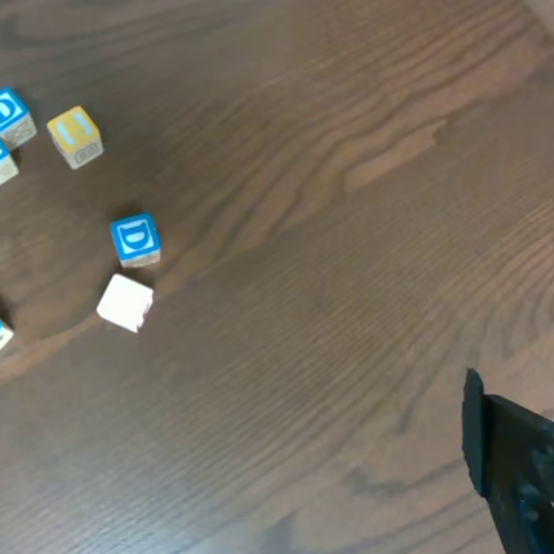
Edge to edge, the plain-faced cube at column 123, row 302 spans 1.3 inches.
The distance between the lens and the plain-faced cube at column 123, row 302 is 14.0 inches.
